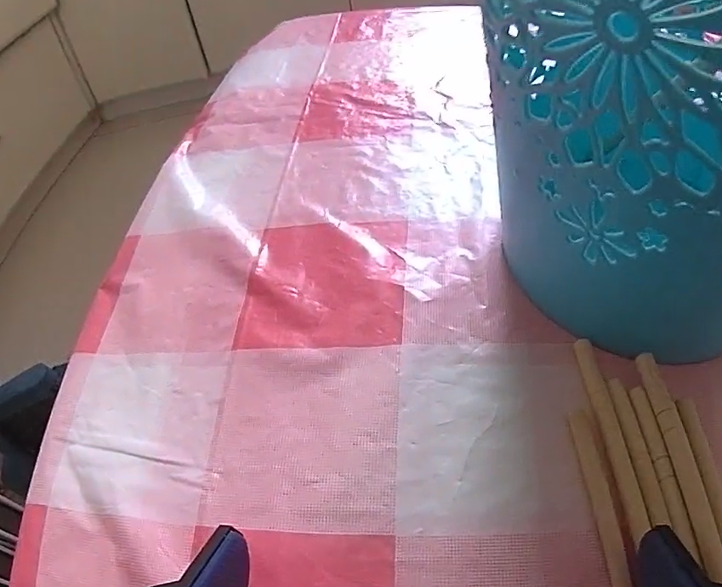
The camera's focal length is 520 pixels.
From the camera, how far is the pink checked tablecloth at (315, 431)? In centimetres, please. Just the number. 14.1
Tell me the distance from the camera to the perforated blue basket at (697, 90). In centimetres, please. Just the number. 7.2
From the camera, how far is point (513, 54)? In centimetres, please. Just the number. 10.4
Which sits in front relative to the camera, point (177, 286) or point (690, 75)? point (690, 75)
